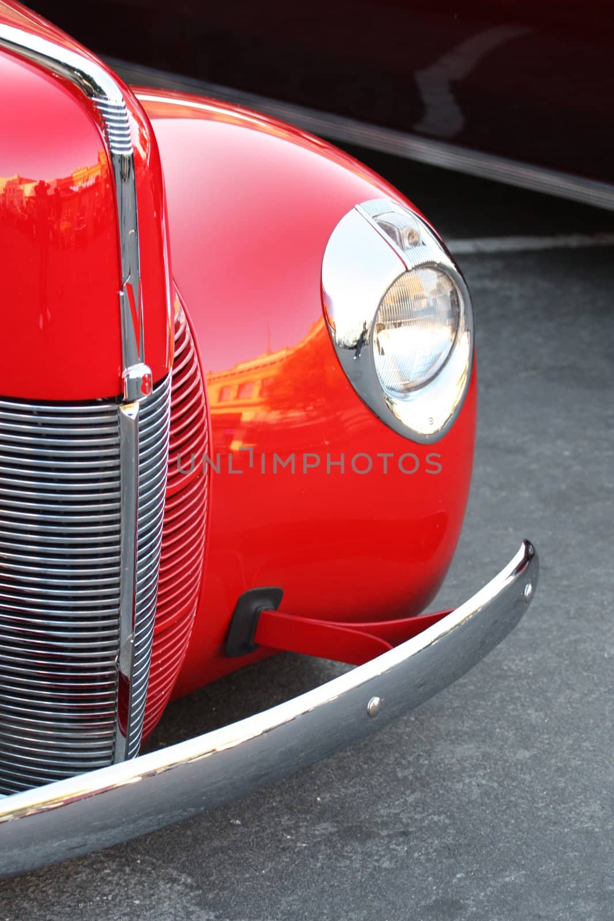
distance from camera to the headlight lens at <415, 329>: 2.4 m.
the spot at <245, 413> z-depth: 2.3 m.
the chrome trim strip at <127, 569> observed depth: 2.0 m.
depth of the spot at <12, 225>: 1.9 m.
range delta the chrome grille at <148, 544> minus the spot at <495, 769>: -0.5 m.
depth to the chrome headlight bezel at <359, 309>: 2.3 m.
